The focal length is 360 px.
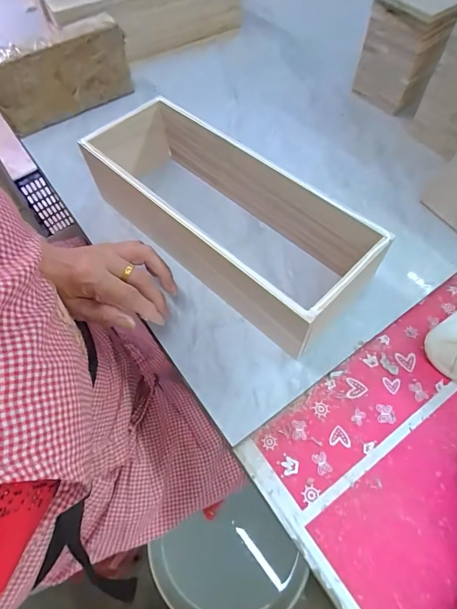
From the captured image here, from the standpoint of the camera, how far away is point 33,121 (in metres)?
0.53

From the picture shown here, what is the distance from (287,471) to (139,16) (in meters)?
0.73

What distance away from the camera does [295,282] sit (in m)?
0.42

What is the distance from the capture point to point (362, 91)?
555 mm

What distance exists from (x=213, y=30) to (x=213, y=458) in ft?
2.48

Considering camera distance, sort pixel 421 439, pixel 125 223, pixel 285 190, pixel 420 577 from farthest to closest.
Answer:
1. pixel 125 223
2. pixel 285 190
3. pixel 421 439
4. pixel 420 577

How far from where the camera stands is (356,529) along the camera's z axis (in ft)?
0.99

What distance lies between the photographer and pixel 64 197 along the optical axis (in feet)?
1.62

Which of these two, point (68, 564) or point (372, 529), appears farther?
point (68, 564)

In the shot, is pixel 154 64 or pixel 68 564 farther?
pixel 154 64

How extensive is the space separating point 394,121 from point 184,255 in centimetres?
39.6

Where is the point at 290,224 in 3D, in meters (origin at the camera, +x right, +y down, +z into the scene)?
(0.072, -0.094, 0.419)

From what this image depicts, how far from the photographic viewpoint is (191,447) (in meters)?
0.40

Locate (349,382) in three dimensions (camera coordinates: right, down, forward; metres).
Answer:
(0.124, 0.080, 0.364)

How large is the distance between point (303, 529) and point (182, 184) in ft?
1.45

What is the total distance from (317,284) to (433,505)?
9.14 inches

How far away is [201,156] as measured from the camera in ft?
1.53

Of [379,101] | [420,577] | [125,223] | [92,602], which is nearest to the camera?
[420,577]

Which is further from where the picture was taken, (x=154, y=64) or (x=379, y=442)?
(x=154, y=64)

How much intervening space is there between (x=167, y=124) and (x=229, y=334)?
11.51 inches

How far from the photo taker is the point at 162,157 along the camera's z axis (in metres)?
0.52

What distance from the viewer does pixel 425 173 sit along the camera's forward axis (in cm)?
47.3

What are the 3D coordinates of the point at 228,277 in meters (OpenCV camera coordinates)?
(0.000, -0.027, 0.352)
